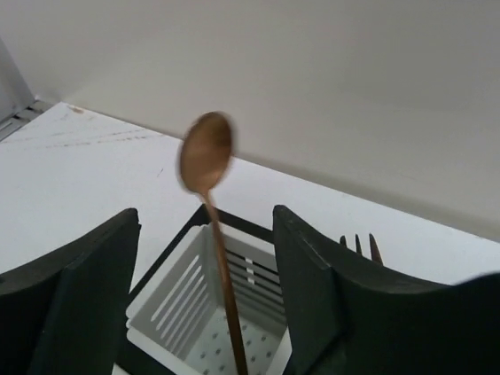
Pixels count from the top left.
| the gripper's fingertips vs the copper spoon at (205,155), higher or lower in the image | lower |
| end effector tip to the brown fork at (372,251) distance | 10 in |
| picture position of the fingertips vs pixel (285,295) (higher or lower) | higher |
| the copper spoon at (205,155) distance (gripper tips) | 3 in |
